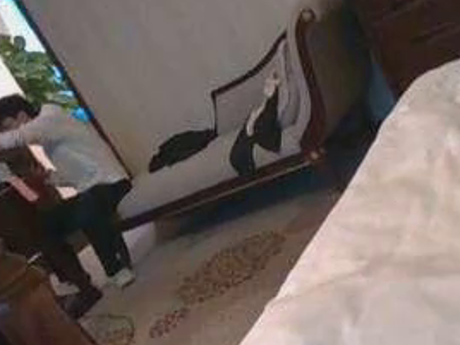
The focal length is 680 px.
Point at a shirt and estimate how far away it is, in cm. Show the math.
Pixel: (84, 160)
Opposite edges: (26, 124), (114, 181)
Size in the image = √((114 - 26)² + (181 - 124)²) = 105 px
Real size ≈ 55.8 cm
Distance from the camera = focal length × real size / size in the image = 680 × 55.8 / 105 = 361.4 cm
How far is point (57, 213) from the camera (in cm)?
374.9
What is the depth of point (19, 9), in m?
4.321
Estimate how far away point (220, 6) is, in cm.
378.5
